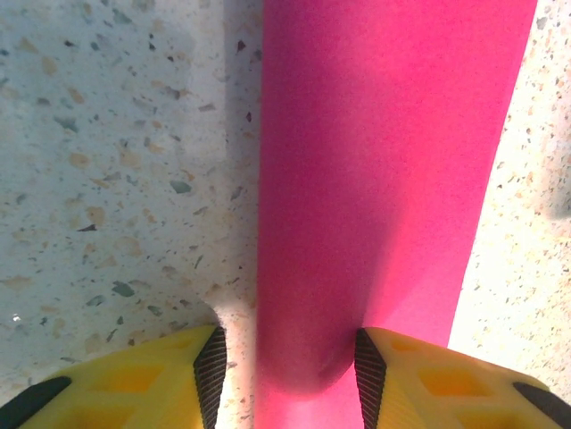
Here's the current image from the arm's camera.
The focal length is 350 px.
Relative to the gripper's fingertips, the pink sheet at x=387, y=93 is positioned 0.9 in to the right, 2.4 in up and 0.8 in forward.
